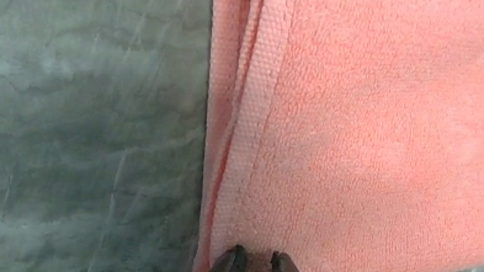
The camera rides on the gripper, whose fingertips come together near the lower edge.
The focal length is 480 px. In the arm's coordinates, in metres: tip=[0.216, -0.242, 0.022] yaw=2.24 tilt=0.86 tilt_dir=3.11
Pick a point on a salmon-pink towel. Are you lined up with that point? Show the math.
Salmon-pink towel: at (420, 107)
Spot straight below the gripper: (245, 254)
Gap right in the picture ≈ 0.072 m
Gap up in the picture ≈ 0.044 m
Picture right, in the arm's axes = (cos(yaw), sin(yaw)) = (cos(2.24), sin(2.24)) = (-0.620, 0.784)
Picture up, in the arm's axes = (-sin(yaw), cos(yaw)) = (-0.784, -0.620)
Move = gap right × picture right + gap up × picture up = 0.072 × (-0.620, 0.784) + 0.044 × (-0.784, -0.620) = (-0.079, 0.029) m
Goal = tip + move = (0.216, -0.242) + (-0.079, 0.029) = (0.137, -0.213) m
Distance to move = √((-0.079)² + 0.029²) = 0.084 m
Lined up (within 0.02 m)? 0.084 ≥ 0.02, so no
